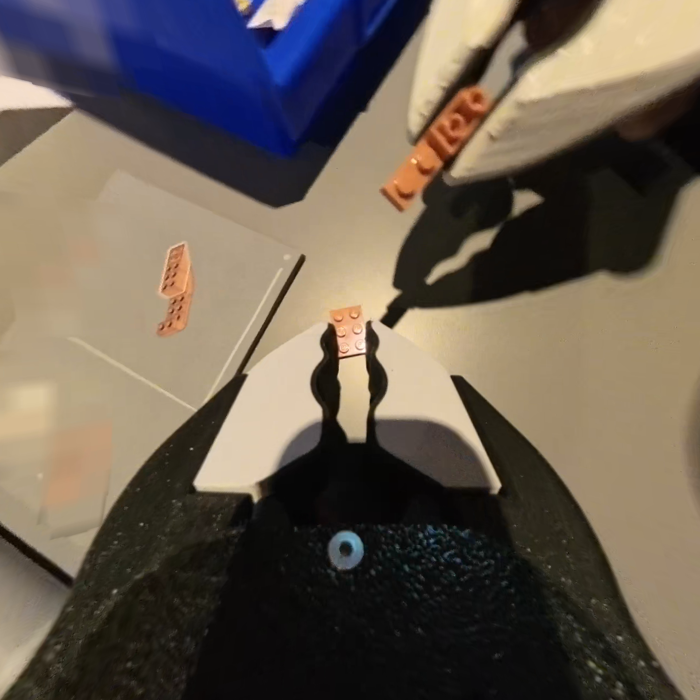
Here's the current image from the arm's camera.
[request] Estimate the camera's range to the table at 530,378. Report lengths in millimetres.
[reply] About 136 mm
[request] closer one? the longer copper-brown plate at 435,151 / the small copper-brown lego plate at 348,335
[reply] The longer copper-brown plate
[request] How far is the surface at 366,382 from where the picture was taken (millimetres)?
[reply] About 142 mm
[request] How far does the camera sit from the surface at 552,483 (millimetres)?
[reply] About 64 mm
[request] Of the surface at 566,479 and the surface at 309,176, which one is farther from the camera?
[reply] The surface at 309,176
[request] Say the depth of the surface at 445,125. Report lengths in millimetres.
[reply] About 69 mm
